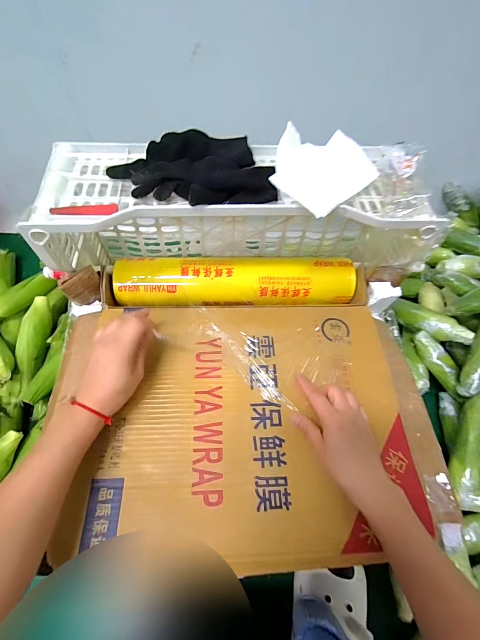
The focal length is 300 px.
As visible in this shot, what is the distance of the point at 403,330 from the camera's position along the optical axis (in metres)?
0.786

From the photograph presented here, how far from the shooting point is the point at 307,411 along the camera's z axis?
0.396m

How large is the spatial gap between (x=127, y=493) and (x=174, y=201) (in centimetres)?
35.8

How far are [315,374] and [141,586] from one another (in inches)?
11.81

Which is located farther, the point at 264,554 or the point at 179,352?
the point at 179,352

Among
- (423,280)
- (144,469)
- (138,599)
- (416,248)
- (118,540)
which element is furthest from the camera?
(423,280)

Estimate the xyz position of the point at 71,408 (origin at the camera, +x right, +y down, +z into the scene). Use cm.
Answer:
(-18.4, 9.7, 32.4)

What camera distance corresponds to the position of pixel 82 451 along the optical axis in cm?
30.8

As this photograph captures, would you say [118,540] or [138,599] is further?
[118,540]

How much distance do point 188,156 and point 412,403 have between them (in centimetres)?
45.6

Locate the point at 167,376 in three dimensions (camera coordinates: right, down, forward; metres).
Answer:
(-0.100, 0.077, 0.409)

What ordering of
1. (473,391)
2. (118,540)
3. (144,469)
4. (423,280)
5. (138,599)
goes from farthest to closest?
(423,280), (473,391), (144,469), (118,540), (138,599)

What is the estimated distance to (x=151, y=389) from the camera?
399 mm

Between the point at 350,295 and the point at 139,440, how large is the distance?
16.16 inches

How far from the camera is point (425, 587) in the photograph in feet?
0.868

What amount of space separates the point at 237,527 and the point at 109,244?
497mm

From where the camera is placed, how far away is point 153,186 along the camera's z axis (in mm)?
371

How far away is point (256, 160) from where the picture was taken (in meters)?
0.446

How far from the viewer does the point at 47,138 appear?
1699mm

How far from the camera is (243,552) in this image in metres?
0.316

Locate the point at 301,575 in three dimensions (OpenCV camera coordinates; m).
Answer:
(0.103, 0.429, 0.497)

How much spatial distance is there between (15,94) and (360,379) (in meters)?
2.250
